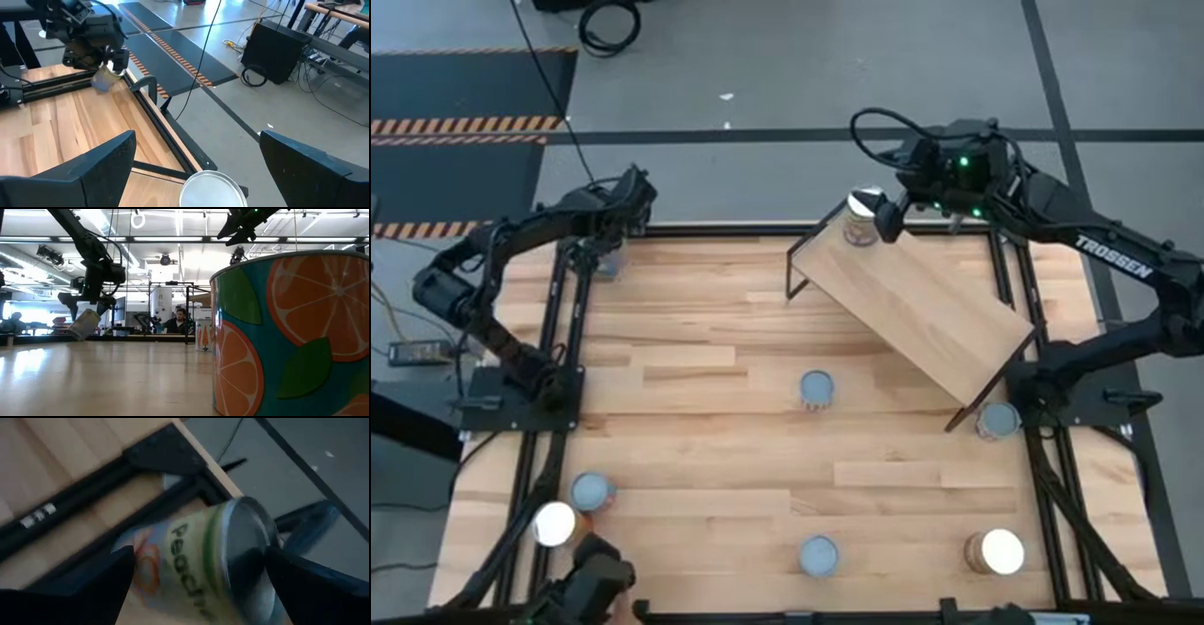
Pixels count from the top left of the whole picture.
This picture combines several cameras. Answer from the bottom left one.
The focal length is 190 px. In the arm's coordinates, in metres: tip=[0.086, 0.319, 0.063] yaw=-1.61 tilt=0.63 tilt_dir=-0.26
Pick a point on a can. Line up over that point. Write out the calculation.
Can: pixel (208, 561)
Spot straight below the gripper: (203, 555)
Offset right in the image ≈ -0.004 m
Offset up in the image ≈ -0.004 m
Image right, in the arm's axes = (cos(yaw), sin(yaw)) = (cos(-1.61), sin(-1.61)) = (-0.039, -0.999)
Image up, in the arm's axes = (-sin(yaw), cos(yaw)) = (0.999, -0.039)
Move = offset right × image right + offset up × image up = -0.004 × (-0.039, -0.999) + (-0.004) × (0.999, -0.039) = (-0.004, 0.004) m
Goal = tip + move = (0.086, 0.319) + (-0.004, 0.004) = (0.082, 0.323) m
Length of the move = √((-0.004)² + 0.004²) = 0.006 m
Lined up already (within 0.02 m)? 0.006 < 0.02, so yes
